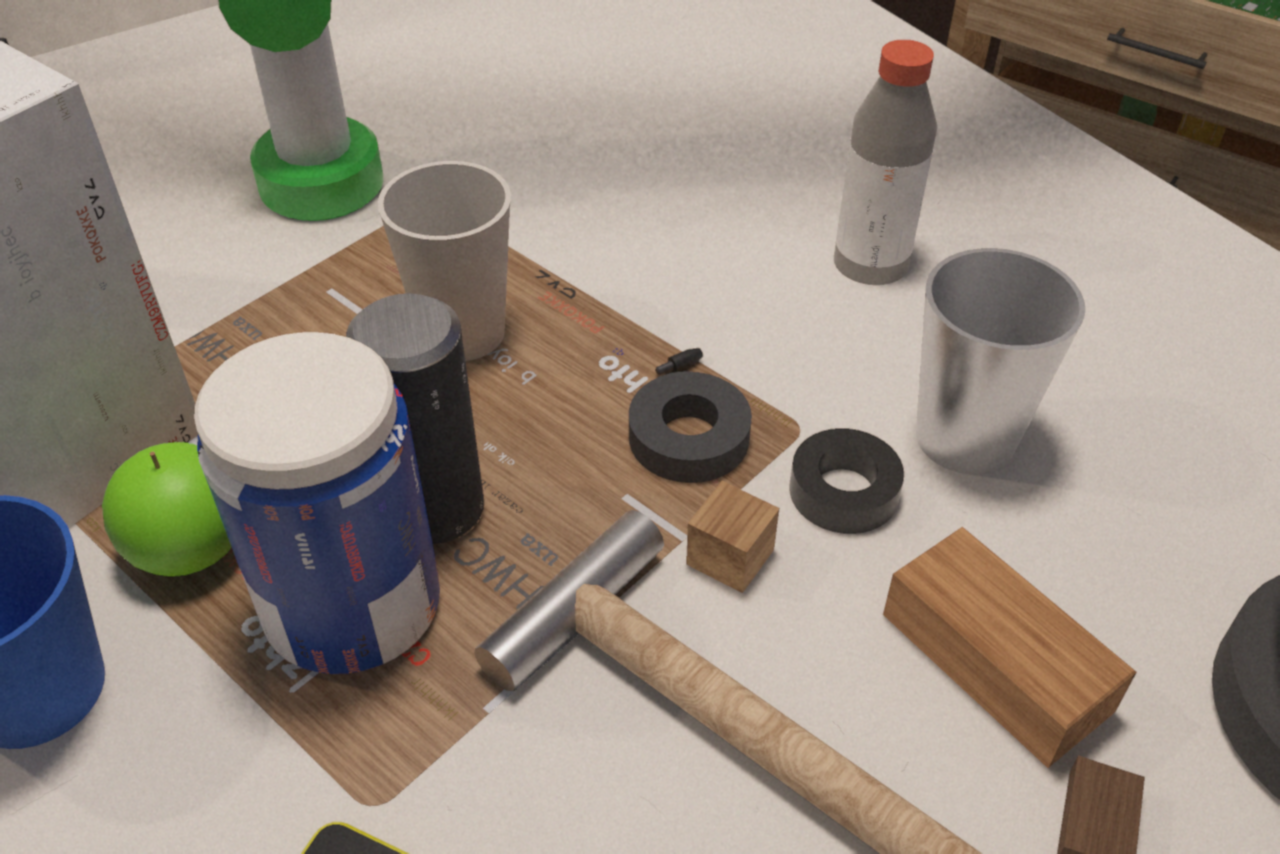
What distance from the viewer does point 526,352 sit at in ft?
2.480

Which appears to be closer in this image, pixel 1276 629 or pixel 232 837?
pixel 232 837

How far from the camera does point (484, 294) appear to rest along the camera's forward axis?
71.4 cm

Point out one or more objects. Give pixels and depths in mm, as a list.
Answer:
- block (1007, 645): 567 mm
- can (431, 402): 576 mm

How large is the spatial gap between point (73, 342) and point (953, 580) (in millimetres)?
444

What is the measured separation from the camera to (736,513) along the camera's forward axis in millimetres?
624

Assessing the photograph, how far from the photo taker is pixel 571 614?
59.7 centimetres

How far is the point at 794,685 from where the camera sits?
594mm

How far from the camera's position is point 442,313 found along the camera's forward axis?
1.894ft

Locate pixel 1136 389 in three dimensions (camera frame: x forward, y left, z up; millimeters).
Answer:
(735, -295, 22)

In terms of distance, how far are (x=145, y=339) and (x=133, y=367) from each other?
16mm

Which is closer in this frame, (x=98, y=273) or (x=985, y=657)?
(x=985, y=657)

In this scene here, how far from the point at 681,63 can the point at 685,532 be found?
48.2cm

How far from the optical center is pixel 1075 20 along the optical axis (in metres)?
1.843

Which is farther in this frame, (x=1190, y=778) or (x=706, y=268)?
(x=706, y=268)

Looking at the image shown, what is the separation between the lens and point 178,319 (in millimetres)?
777

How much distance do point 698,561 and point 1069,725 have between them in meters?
0.194

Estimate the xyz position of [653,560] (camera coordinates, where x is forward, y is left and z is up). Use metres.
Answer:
(0.646, -0.007, -0.070)
